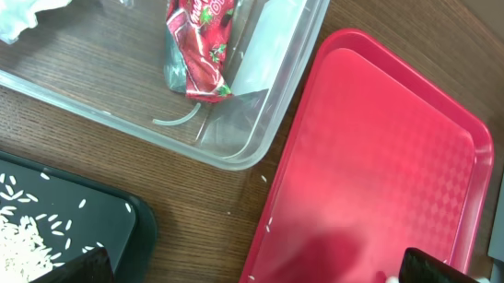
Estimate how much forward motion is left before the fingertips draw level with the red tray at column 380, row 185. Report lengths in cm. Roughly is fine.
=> 20cm
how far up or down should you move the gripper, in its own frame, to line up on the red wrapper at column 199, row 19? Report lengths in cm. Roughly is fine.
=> up 7cm
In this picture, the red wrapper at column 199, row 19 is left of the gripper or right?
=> left
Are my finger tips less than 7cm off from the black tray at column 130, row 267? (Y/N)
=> N
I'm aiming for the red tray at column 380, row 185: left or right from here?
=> right
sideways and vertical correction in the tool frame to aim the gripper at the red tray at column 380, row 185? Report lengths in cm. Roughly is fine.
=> right 13cm, then down 9cm
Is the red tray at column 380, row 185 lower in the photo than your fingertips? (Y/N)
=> N
